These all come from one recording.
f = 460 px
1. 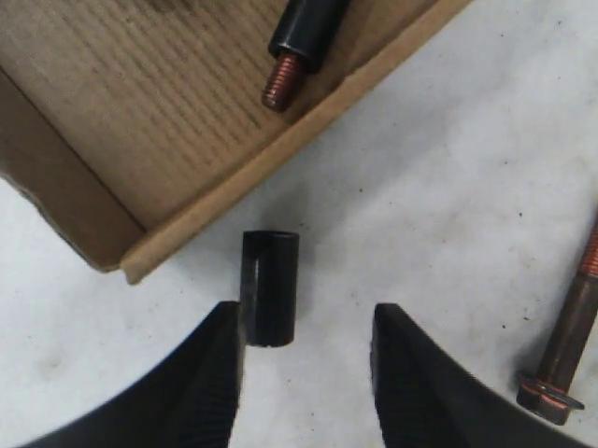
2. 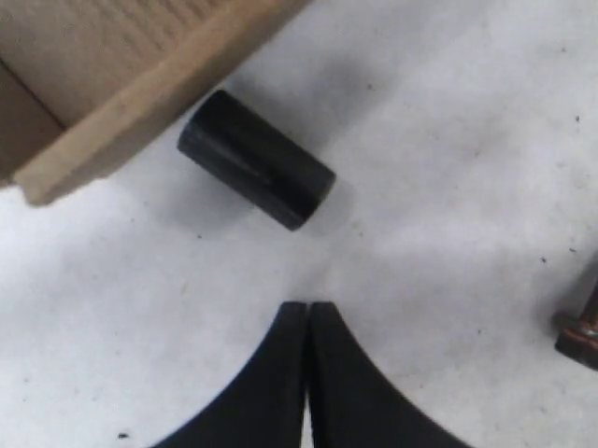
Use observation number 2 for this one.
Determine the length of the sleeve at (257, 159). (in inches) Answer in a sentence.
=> The true length of the sleeve at (257, 159), not its pixel size, is 1.3 in.
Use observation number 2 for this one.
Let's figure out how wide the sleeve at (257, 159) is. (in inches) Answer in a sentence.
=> Edge to edge, the sleeve at (257, 159) spans 0.7 in.
